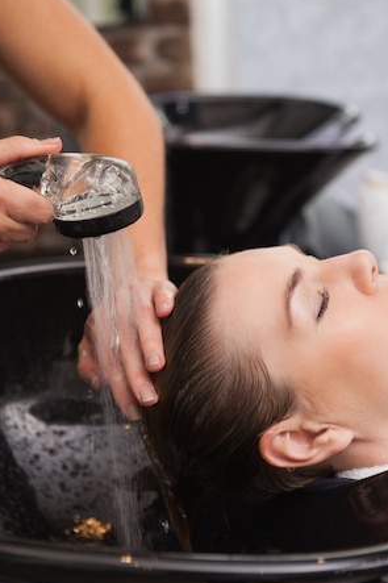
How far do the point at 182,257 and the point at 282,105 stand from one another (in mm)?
1011

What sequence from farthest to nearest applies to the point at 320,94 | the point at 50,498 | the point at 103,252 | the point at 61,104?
1. the point at 320,94
2. the point at 61,104
3. the point at 50,498
4. the point at 103,252

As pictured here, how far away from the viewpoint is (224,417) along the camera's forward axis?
1.01 metres

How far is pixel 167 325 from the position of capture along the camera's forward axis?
1.04 metres

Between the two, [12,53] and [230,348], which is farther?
[12,53]

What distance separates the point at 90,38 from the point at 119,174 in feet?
1.80

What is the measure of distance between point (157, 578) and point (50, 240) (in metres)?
2.50

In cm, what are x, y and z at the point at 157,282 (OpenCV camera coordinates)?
(-4, -1, 108)

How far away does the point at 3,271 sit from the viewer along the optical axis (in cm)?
120

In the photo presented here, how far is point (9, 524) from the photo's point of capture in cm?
109

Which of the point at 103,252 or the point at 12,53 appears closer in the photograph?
the point at 103,252

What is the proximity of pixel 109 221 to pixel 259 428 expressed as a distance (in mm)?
316

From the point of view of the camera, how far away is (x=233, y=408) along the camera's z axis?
3.30 feet

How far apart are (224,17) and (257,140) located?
1.09 meters

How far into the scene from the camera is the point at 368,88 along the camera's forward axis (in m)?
3.14

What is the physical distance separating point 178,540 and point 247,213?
2.73 ft

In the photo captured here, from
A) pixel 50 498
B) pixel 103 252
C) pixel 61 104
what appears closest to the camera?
pixel 103 252

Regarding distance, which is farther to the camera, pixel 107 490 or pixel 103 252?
pixel 107 490

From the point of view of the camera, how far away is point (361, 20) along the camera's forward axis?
307cm

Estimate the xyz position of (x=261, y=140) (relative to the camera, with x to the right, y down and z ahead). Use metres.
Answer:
(0.15, -0.33, 2.17)

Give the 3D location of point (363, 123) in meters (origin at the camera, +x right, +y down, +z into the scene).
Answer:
(0.55, -0.54, 3.18)

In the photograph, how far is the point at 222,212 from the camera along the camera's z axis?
5.93 ft

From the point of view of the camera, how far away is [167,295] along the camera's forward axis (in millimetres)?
1044
